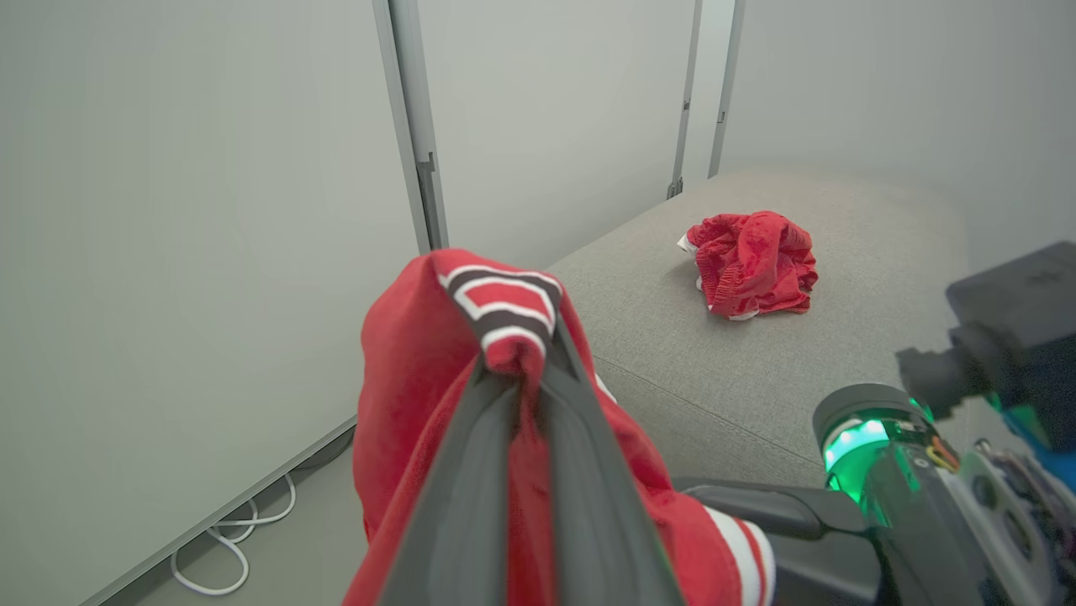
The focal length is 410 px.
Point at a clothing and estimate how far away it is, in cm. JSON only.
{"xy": [749, 249], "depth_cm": 43.4}
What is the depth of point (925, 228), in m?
0.707
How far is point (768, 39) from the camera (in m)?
1.171
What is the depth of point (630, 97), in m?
1.155
